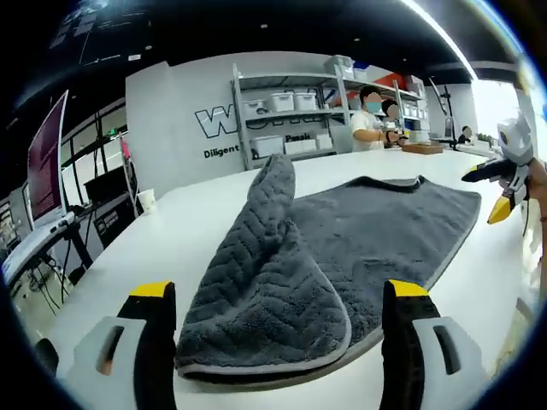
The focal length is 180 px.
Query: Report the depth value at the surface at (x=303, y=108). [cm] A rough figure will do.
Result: about 210 centimetres
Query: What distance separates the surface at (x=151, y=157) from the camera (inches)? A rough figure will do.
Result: about 82 inches
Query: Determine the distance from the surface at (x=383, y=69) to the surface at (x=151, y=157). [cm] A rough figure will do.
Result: about 521 centimetres
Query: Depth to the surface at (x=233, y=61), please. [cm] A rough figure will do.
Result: about 216 centimetres
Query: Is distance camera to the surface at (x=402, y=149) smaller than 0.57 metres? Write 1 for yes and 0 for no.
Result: 0
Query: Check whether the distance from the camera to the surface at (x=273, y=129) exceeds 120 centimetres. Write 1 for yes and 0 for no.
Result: 1
